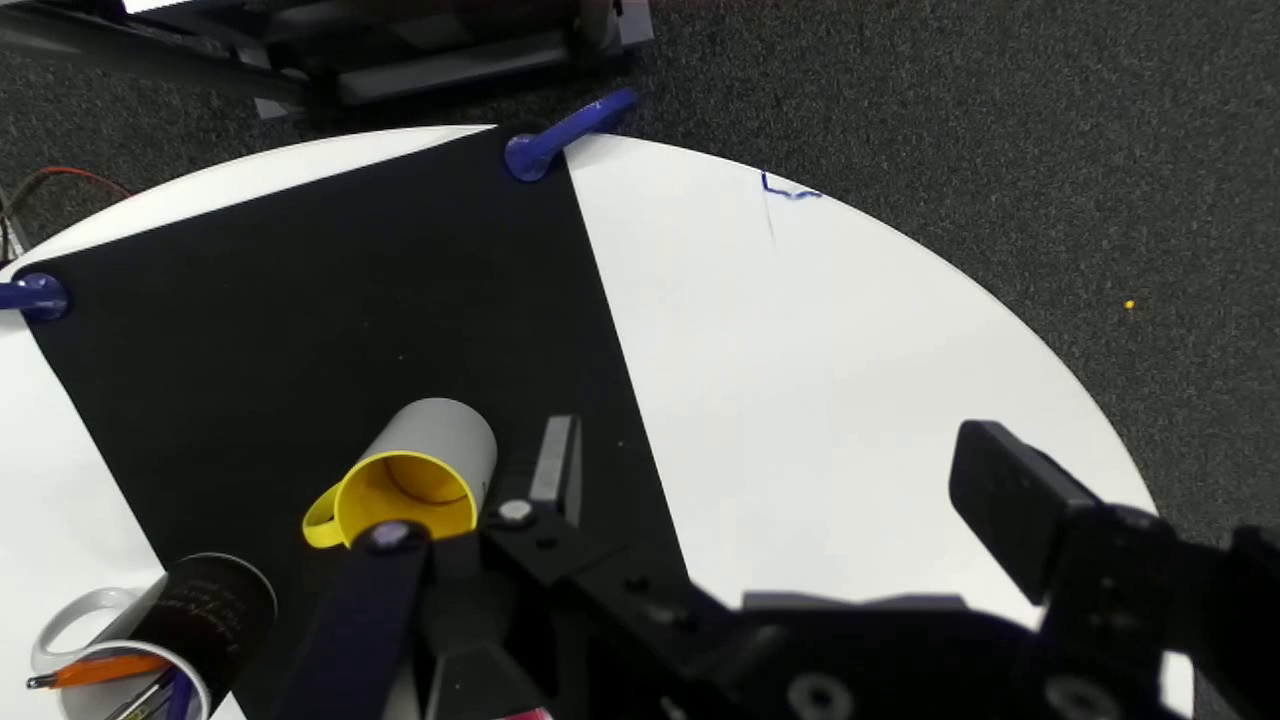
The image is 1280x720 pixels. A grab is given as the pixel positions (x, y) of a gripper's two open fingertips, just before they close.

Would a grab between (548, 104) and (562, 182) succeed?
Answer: Yes

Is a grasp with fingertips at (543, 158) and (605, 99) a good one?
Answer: No

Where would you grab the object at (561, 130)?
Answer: [[549, 107], [574, 166]]

